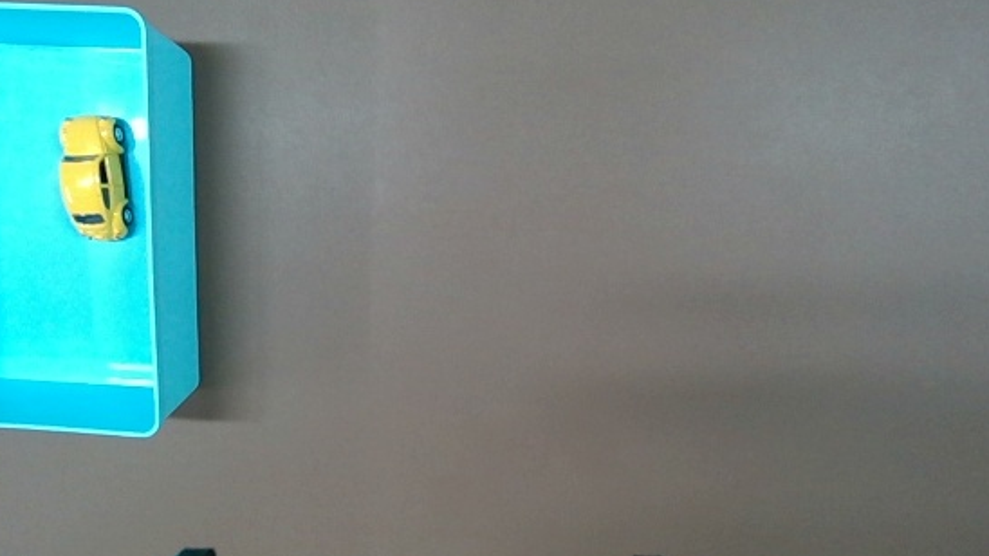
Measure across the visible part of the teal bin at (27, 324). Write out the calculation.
True span ≈ 32.4 cm
Edges: (42, 6), (42, 428)
Apparent span = 428 - 6 = 422 px
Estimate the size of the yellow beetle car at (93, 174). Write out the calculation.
True span ≈ 10.3 cm
Edges: (88, 115), (100, 239)
Apparent span = √((100 - 88)² + (239 - 115)²) = 125 px
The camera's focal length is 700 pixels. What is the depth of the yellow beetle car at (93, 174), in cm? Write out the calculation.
Distance = focal length × true span / apparent span = 700 × 10.3 / 125 = 57.7 cm
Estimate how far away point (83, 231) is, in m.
0.60
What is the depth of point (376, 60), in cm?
58.8
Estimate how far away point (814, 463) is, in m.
0.64
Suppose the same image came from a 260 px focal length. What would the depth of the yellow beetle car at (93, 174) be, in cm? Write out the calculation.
Distance = focal length × true span / apparent span = 260 × 10.3 / 125 = 21.4 cm
